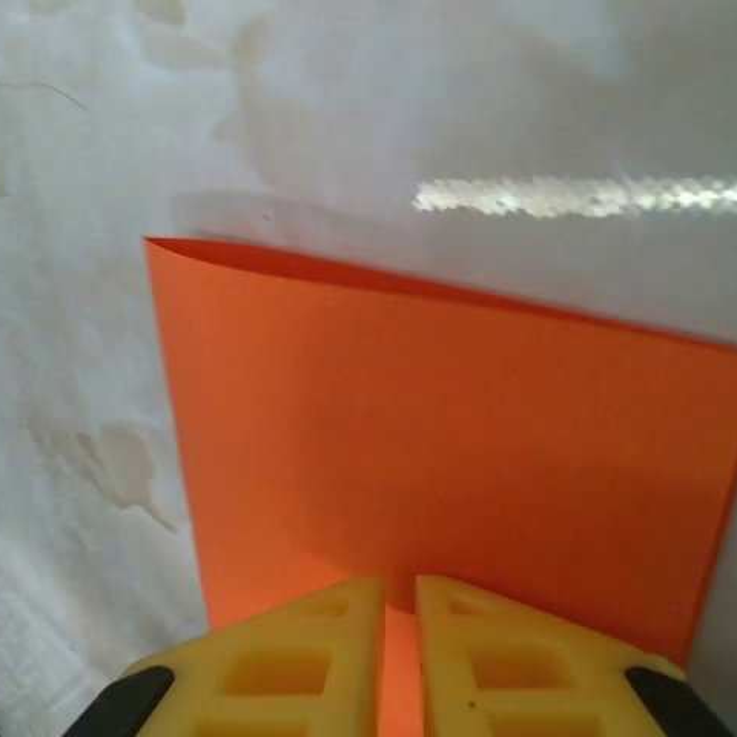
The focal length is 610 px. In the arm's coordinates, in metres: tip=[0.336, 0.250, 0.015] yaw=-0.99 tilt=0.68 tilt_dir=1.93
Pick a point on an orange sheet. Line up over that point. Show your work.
Orange sheet: at (392, 426)
Where the gripper would land: (412, 594)
Error right in the picture ≈ -0.003 m
Error up in the picture ≈ 0.028 m
Picture right, in the arm's axes = (cos(yaw), sin(yaw)) = (cos(-0.99), sin(-0.99)) = (0.549, -0.836)
Picture up, in the arm's axes = (-sin(yaw), cos(yaw)) = (0.836, 0.549)
Move = error right × picture right + error up × picture up = -0.003 × (0.549, -0.836) + 0.028 × (0.836, 0.549) = (0.022, 0.018) m
New position = tip + move = (0.336, 0.250) + (0.022, 0.018) = (0.358, 0.268) m
Distance to move = √(0.022² + 0.018²) = 0.028 m
Lined up before the move (within 0.02 m)? 0.028 ≥ 0.02, so no
